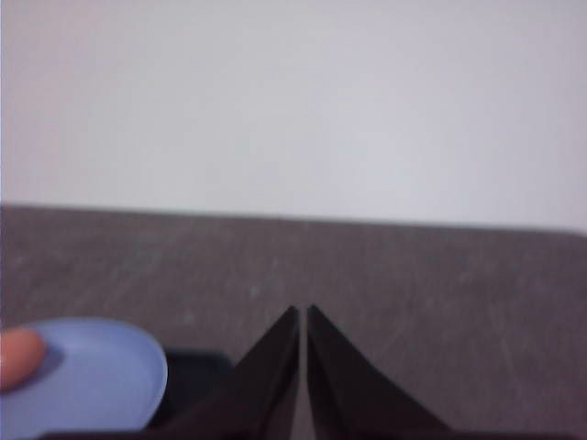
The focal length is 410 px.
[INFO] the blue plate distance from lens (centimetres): 35.3
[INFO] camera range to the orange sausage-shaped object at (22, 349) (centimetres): 33.4
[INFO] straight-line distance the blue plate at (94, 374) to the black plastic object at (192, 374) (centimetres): 8.0
